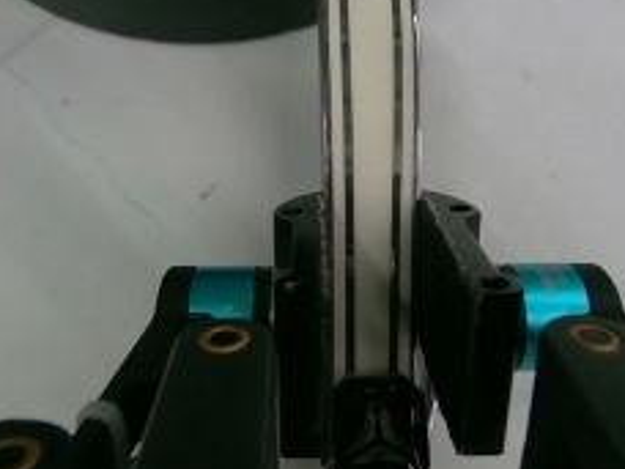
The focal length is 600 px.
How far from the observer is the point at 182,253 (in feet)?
0.405

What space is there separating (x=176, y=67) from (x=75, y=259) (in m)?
0.047

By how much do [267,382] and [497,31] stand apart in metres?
0.106

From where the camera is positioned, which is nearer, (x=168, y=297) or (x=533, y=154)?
(x=168, y=297)

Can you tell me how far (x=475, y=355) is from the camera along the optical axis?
76 mm

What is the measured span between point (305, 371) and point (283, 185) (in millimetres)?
53

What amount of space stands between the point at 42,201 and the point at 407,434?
0.291 feet

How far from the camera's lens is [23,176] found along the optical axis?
0.126 meters

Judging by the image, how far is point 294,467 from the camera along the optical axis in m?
0.104

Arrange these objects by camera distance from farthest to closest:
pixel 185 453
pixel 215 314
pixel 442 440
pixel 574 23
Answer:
pixel 574 23, pixel 442 440, pixel 215 314, pixel 185 453

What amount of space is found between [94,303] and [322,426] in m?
0.060

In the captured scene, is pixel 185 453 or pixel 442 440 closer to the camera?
pixel 185 453

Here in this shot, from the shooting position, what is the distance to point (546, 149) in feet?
0.425

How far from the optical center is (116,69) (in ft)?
0.430

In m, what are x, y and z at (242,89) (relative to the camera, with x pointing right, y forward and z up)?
(-0.015, 0.131, 0.032)

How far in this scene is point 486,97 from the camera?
13.2 cm

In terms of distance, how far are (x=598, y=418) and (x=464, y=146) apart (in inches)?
3.18

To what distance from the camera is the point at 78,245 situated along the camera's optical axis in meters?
0.123

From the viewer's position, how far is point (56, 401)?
117mm

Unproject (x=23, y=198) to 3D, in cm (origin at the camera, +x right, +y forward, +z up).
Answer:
(-6.1, 12.5, 0.8)

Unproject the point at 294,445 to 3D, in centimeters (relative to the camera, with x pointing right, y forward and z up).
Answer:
(-0.3, 8.5, -3.0)

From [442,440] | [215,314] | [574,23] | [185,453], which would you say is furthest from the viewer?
[574,23]

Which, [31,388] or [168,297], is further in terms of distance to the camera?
[31,388]
